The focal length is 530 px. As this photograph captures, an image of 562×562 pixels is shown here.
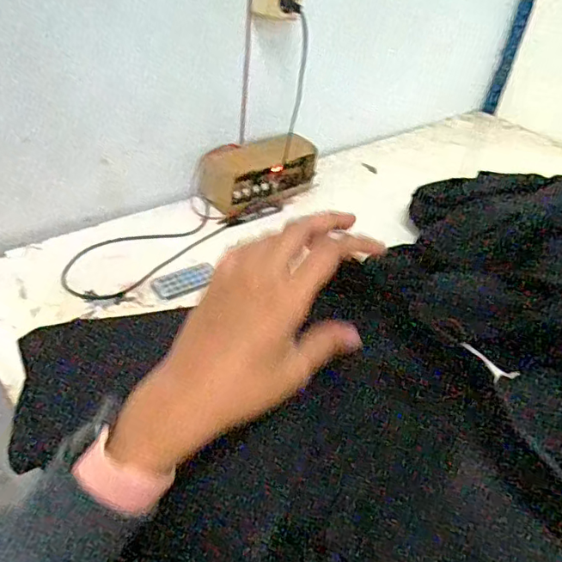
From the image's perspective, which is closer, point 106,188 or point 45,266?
point 45,266

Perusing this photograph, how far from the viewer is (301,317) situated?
0.300 metres

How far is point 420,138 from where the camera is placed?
3.689 feet

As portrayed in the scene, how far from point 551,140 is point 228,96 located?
0.756 metres

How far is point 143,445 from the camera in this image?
27.5 cm

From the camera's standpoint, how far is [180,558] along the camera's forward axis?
44.0cm

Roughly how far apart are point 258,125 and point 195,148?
0.118 metres

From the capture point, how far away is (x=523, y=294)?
607 mm

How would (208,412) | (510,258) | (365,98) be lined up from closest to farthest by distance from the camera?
(208,412) < (510,258) < (365,98)

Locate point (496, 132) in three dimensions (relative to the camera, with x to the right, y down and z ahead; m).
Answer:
(0.476, -0.328, 1.167)

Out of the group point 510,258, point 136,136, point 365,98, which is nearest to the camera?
point 510,258

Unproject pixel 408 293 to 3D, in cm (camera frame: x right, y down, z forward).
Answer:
(15.2, 1.5, 63.0)

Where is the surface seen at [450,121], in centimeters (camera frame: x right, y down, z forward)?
(38.2, -35.9, 118.6)

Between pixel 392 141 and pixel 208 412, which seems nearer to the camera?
pixel 208 412

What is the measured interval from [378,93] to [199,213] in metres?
0.518

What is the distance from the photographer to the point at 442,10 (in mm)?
1063

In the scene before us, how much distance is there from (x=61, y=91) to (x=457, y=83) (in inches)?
34.62

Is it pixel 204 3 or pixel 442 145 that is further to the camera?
pixel 442 145

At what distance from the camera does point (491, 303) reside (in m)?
0.611

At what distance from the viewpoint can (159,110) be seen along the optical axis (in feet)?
2.448

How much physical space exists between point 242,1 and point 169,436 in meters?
0.636

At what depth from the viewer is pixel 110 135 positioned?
2.353ft

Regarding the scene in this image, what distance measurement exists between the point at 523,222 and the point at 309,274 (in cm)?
47.6
